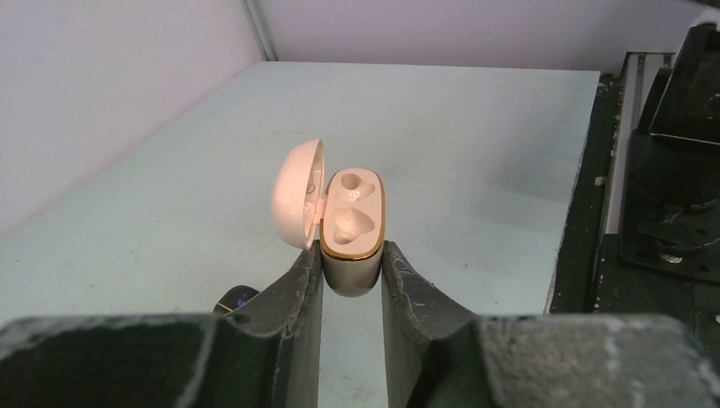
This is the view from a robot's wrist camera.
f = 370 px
From the lens, point (625, 29) is about 52.7 cm away.
Measured from the camera, the closer of point (515, 53) and point (360, 202) is point (360, 202).
The Euclidean distance from point (317, 41) to point (76, 213) measures 56.1 cm.
In terms of distance to the camera, between point (554, 189) and point (388, 89) the larger belongs to point (388, 89).
The scene depth at point (76, 213) is 54.3 cm.
The distance between the lens and point (317, 41) is 79.9 cm.
